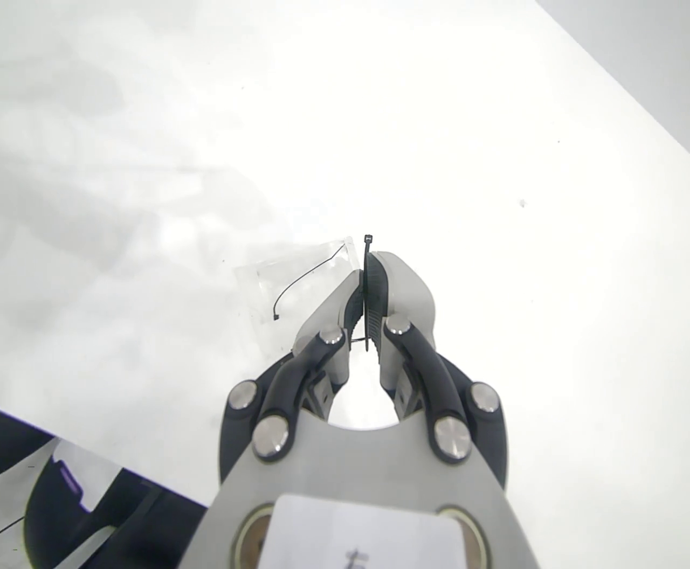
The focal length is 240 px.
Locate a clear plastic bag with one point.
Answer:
(317, 257)

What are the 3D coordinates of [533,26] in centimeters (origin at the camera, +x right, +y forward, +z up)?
(18.6, 26.5, 26.6)

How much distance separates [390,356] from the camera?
85 mm

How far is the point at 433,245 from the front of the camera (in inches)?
10.03

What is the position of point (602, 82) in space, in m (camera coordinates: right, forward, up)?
(0.278, 0.280, 0.215)

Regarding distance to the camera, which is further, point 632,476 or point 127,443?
point 632,476

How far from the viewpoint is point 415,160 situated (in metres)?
0.251

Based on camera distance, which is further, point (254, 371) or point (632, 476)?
point (632, 476)

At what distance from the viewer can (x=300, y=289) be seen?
233mm

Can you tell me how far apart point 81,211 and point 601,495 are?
0.628m

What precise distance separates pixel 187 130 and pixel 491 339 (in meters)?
0.370

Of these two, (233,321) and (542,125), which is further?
(542,125)

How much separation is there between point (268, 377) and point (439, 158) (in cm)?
25.8

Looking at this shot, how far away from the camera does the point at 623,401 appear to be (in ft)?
0.959

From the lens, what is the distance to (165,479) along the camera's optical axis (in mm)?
214

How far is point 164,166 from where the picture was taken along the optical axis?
0.217m

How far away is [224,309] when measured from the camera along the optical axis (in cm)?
22.2

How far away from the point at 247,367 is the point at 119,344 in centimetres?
10.8

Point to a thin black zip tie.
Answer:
(368,240)
